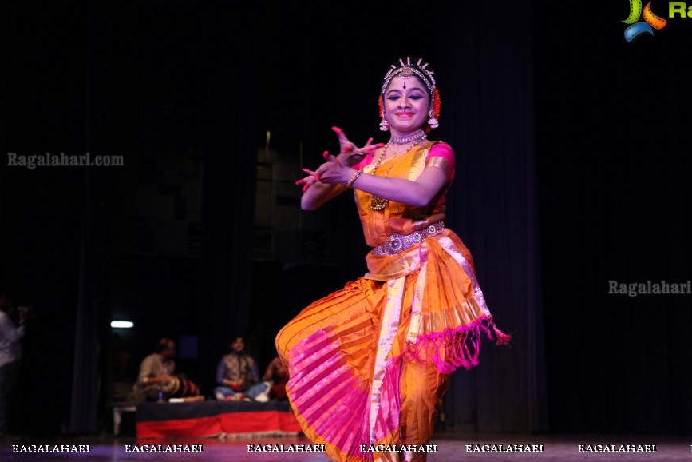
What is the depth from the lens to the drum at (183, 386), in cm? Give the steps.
Edges: (161, 389), (199, 388)
Real size parallel to the image plane: about 36.5 cm
Size in pixels = sqrt((199 - 161)^2 + (389 - 388)^2) = 38 px
Focal length: about 930 px
Depth = focal length * real size / size in pixels = 930 * 36.5 / 38 = 893.3 cm
